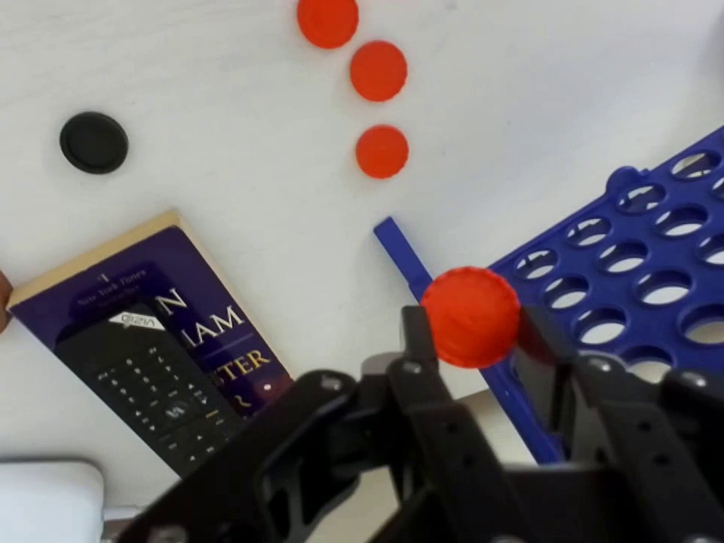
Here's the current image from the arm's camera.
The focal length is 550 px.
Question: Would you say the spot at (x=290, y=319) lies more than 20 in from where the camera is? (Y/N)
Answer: N

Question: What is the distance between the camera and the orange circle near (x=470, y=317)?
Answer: about 6.5 in

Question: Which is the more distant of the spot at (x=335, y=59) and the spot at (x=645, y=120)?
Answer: the spot at (x=645, y=120)

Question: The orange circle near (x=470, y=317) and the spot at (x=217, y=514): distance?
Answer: about 3.9 in

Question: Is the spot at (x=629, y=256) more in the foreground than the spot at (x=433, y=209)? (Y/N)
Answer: Y

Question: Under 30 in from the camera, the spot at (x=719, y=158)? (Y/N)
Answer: Y

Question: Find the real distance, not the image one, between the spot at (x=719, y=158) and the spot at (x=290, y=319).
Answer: about 10.6 in

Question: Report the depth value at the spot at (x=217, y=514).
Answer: about 3.3 in

